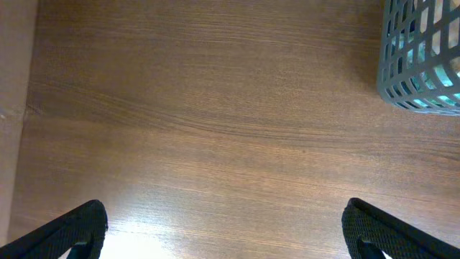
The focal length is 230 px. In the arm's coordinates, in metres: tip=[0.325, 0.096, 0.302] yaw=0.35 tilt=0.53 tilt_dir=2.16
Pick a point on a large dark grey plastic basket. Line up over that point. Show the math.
Large dark grey plastic basket: at (419, 83)
Where the gripper would land: (254, 160)
Gap right in the image ≈ 0.183 m
Gap up in the image ≈ 0.096 m
Image right, in the arm's axes = (cos(yaw), sin(yaw)) = (cos(0.35), sin(0.35)) = (0.939, 0.343)
Image up, in the arm's axes = (-sin(yaw), cos(yaw)) = (-0.343, 0.939)
Move = gap right × image right + gap up × image up = 0.183 × (0.939, 0.343) + 0.096 × (-0.343, 0.939) = (0.139, 0.153) m
Target = tip + move = (0.325, 0.096) + (0.139, 0.153) = (0.464, 0.249) m
Length of the move = √(0.139² + 0.153²) = 0.207 m
Lined up before moving (within 0.02 m)? 0.207 ≥ 0.02, so no
